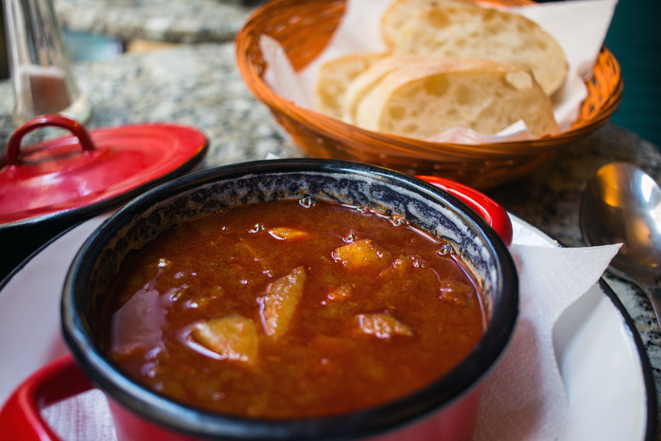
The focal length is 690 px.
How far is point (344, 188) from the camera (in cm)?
24.0
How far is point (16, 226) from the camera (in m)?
0.249
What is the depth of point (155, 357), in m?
0.195
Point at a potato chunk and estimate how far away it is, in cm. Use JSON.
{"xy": [281, 302], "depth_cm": 20.9}
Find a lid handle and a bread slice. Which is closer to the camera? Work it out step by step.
Lid handle: pixel (46, 123), depth ≈ 28.8 cm
Bread slice: pixel (457, 100), depth ≈ 32.4 cm
Comparison: 28.8 < 32.4
Closer to the camera: lid handle
